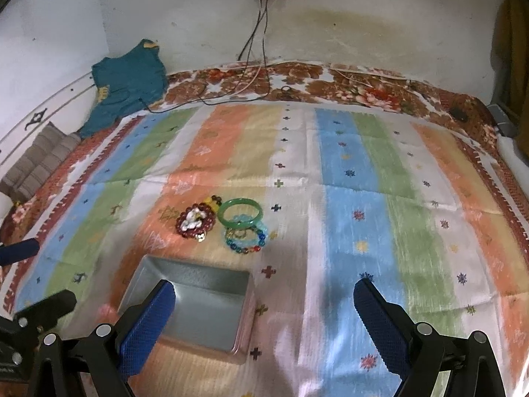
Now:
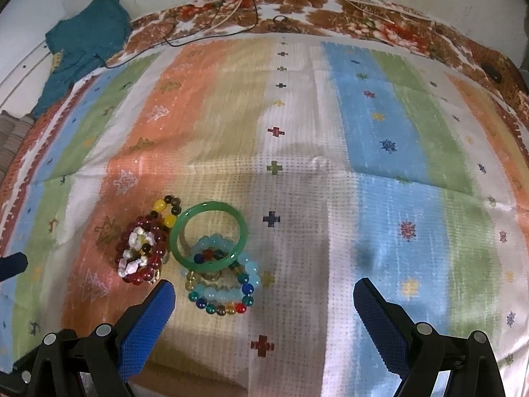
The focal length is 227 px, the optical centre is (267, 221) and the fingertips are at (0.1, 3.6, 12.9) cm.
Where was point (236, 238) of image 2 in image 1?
[255, 215]
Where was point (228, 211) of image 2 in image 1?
[251, 204]
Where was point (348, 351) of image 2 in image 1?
[321, 275]
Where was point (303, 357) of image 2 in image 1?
[293, 275]
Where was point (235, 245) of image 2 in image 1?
[254, 218]
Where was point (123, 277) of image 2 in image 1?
[183, 232]
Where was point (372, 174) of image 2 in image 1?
[336, 186]
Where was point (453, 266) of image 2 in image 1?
[396, 237]
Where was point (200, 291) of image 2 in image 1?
[233, 240]
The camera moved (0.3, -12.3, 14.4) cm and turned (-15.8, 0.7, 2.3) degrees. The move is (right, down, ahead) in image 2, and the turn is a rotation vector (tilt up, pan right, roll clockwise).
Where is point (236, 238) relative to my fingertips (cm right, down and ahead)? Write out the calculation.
In image 1: (255, 215)
Lens distortion: small
Corrected for the turn = (255, 215) rotated by (15.8, -0.7, -2.3) degrees = (250, 151)
Disparity in y = 151 - 238 = -87 px
Pixels from centre = 151 - 221 = -70 px
Depth = (focal length * move down - pixels from centre * move ahead) / disparity = (227 * (-12.3) - (-70) * 14.4) / (-87) = (-2792.1 - (-1008)) / (-87) = -1784.1 / (-87) = 20.5 cm
Right of the camera = (x - centre x) * depth / focal length = (236 - 267) * 20.5 / 227 = -2.8 cm
Down from the camera = (y - centre y) * depth / focal length = (238 - 221) * 20.5 / 227 = 1.5 cm
Offset = (right, down, depth) - fingertips = (-2.8, 1.5, 20.5) - (0.1, 3.6, 12.9) = (-2.9, -2.1, 7.6) cm
Between the fingers? no
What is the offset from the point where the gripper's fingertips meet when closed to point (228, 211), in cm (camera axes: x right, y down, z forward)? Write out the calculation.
In image 1: (251, 204)
Lens distortion: small
Corrected for the turn = (251, 204) rotated by (15.8, -0.7, -2.3) degrees = (245, 139)
Disparity in y = 139 - 211 = -72 px
Pixels from centre = 139 - 221 = -82 px
Depth = (focal length * move down - pixels from centre * move ahead) / disparity = (227 * (-12.3) - (-82) * 14.4) / (-72) = (-2792.1 - (-1180.8)) / (-72) = -1611.3 / (-72) = 22.4 cm
Right of the camera = (x - centre x) * depth / focal length = (228 - 267) * 22.4 / 227 = -3.8 cm
Down from the camera = (y - centre y) * depth / focal length = (211 - 221) * 22.4 / 227 = -1.0 cm
Offset = (right, down, depth) - fingertips = (-3.8, -1.0, 22.4) - (0.1, 3.6, 12.9) = (-3.9, -4.6, 9.5) cm
Between the fingers? no
